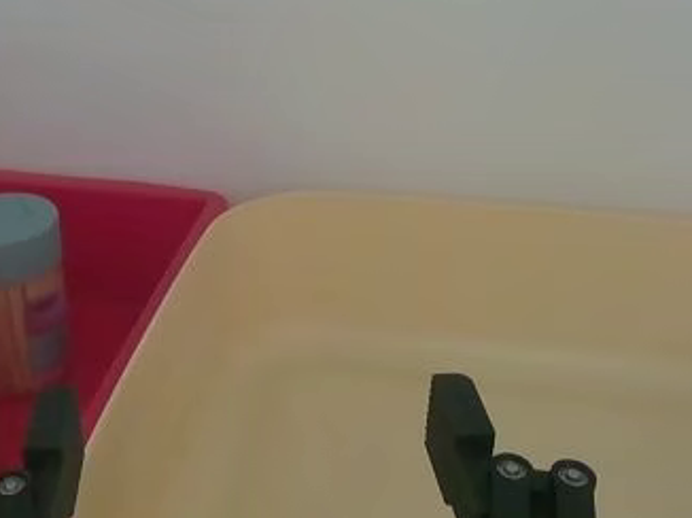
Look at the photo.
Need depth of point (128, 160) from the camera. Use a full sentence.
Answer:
The camera sees point (128, 160) at a depth of 0.420 m.
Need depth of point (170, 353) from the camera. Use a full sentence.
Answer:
The camera sees point (170, 353) at a depth of 0.302 m.
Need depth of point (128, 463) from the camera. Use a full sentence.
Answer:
The camera sees point (128, 463) at a depth of 0.262 m.
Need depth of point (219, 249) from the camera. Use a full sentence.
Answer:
The camera sees point (219, 249) at a depth of 0.360 m.
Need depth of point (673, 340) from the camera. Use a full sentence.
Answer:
The camera sees point (673, 340) at a depth of 0.397 m.
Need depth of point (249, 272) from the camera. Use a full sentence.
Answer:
The camera sees point (249, 272) at a depth of 0.387 m.
